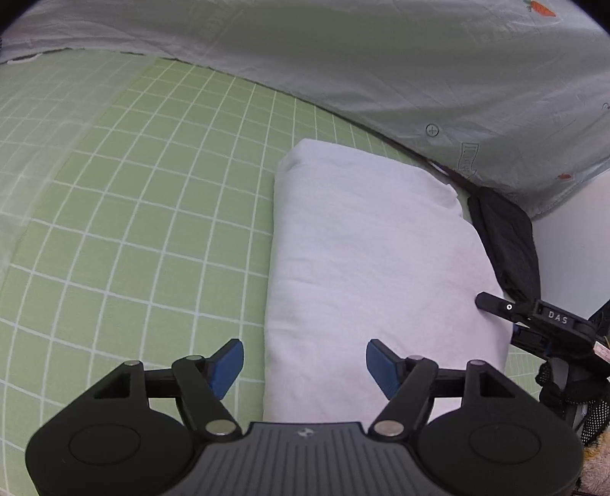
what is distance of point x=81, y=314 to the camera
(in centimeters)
Close to 17 cm.
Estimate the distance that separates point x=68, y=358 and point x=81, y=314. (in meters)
~0.04 m
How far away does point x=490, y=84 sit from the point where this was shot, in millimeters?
350 mm.
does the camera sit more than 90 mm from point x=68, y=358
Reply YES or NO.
YES.
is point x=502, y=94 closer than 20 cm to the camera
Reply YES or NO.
NO.
